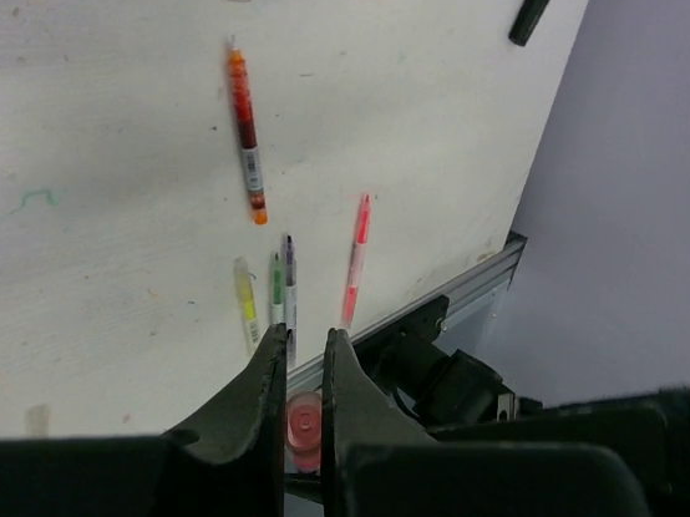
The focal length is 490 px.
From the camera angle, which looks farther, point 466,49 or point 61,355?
point 466,49

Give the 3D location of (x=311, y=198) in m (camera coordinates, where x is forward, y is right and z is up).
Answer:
(0.366, -0.025, 0.045)

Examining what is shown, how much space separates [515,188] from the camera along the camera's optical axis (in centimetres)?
62.7

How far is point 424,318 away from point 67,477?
0.573 metres

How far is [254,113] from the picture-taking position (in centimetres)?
29.3

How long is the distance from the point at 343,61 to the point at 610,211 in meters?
0.473

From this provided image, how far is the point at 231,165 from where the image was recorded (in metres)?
0.299

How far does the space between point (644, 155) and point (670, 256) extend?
0.131 m

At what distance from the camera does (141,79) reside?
23.6 cm

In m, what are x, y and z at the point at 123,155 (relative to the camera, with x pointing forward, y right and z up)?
(0.249, -0.114, 0.053)

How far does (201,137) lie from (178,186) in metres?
0.031

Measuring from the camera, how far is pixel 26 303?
25.0 cm

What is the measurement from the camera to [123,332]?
11.95 inches

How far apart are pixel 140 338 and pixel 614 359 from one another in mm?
654

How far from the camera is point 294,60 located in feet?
0.962

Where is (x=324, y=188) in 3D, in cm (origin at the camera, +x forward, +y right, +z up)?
(36.9, -1.6, 5.3)

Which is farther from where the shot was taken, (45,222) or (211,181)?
(211,181)

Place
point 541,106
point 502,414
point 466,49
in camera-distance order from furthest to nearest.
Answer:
point 541,106 > point 502,414 > point 466,49

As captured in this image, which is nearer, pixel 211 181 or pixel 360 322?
pixel 211 181

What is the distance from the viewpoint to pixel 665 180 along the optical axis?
1.885 ft

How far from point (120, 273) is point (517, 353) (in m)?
0.698

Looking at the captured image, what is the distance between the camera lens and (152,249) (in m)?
0.289

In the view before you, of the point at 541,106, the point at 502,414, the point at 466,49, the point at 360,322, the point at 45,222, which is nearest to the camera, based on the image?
the point at 45,222
